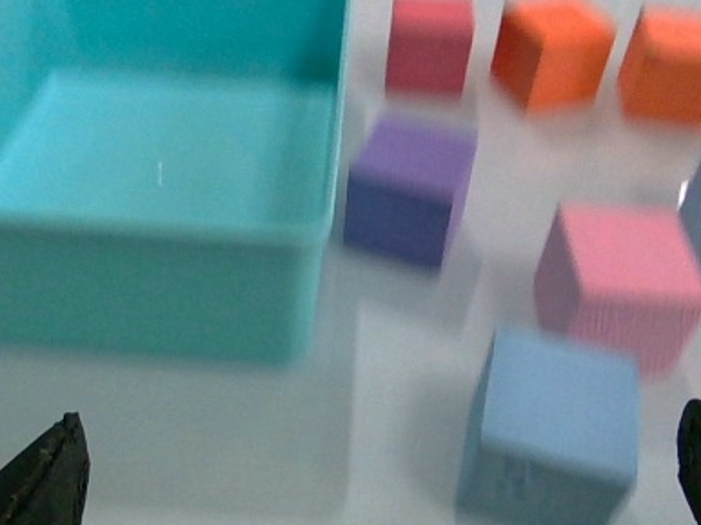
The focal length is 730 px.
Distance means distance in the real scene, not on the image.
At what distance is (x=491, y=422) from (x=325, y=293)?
151 millimetres

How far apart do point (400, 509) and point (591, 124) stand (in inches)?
13.78

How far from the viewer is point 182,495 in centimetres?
31.5

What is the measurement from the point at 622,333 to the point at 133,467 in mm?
236

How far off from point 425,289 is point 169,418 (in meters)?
0.159

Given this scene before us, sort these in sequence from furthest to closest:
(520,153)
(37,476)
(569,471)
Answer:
(520,153), (569,471), (37,476)

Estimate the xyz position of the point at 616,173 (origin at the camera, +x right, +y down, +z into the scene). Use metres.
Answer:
(0.181, -0.061, 0.508)

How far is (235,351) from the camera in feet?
1.154

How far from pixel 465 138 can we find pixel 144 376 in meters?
0.217

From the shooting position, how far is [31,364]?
0.360 meters

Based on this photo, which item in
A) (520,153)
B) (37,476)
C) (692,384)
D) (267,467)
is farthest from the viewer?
(520,153)

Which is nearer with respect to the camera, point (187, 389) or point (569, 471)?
point (569, 471)

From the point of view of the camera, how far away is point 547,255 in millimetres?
391

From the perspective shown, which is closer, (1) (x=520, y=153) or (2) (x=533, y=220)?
(2) (x=533, y=220)

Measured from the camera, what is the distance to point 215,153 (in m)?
0.498

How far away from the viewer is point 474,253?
1.443 feet

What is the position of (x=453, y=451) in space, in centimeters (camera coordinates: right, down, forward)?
(4.7, 8.7, 34.1)

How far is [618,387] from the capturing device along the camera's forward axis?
29.6 cm

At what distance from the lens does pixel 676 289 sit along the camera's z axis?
338 mm

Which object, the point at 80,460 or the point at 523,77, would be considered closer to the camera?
the point at 80,460

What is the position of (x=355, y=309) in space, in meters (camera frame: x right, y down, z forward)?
(0.002, 0.026, 0.401)

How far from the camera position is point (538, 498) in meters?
0.290

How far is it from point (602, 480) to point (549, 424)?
27 mm
